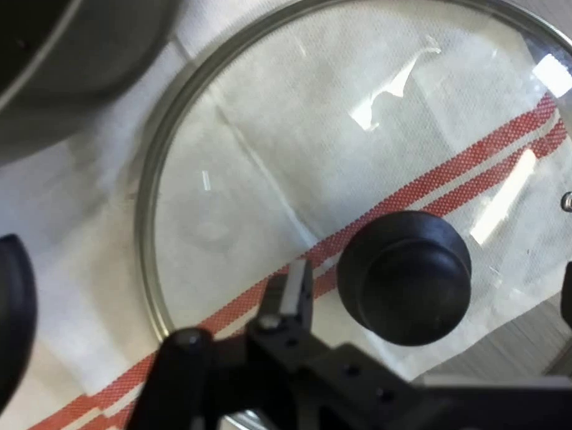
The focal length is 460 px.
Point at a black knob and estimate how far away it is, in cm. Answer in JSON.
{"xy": [405, 258], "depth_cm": 17.6}
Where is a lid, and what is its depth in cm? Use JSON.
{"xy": [372, 108], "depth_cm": 21.4}
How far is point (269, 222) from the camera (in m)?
0.226
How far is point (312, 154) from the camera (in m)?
0.218
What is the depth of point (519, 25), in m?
0.207
